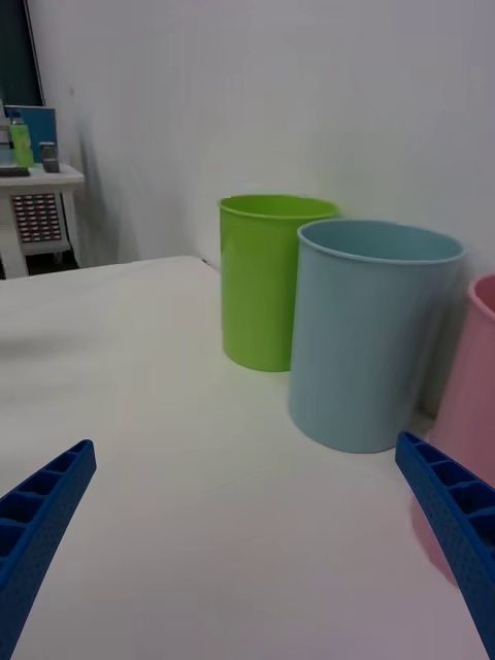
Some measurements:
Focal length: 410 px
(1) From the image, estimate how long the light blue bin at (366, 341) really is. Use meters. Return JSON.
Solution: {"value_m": 0.266}
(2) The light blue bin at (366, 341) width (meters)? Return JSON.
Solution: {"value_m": 0.144}
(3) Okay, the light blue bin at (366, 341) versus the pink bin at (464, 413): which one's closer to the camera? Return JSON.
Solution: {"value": "pink bin"}
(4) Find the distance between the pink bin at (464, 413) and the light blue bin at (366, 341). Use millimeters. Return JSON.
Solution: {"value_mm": 115}
